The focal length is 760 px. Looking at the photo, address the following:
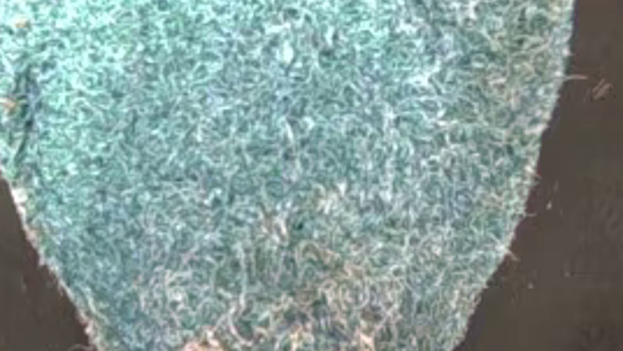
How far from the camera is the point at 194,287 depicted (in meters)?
0.07

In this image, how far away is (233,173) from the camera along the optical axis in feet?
0.24

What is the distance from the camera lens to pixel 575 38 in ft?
0.34

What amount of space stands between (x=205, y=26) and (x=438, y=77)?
0.90 inches

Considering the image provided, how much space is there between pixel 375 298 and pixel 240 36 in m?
0.03

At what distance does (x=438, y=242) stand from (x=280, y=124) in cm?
2.0

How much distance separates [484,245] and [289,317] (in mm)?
21

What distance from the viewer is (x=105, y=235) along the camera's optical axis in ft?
0.24

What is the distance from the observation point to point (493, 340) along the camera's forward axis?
0.359 feet

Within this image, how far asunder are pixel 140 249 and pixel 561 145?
62 millimetres

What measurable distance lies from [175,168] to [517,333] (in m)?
0.06

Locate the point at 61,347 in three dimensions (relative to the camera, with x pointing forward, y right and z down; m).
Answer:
(0.097, -0.033, 0.023)

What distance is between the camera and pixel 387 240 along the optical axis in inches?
2.99

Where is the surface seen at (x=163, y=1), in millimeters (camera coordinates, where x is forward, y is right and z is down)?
(72, -14, -16)

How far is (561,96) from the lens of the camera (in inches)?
4.17

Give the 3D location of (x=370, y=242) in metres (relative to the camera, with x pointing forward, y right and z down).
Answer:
(0.076, 0.006, 0.007)

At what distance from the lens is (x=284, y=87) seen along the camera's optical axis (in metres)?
0.07

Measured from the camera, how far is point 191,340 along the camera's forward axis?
7.5 cm
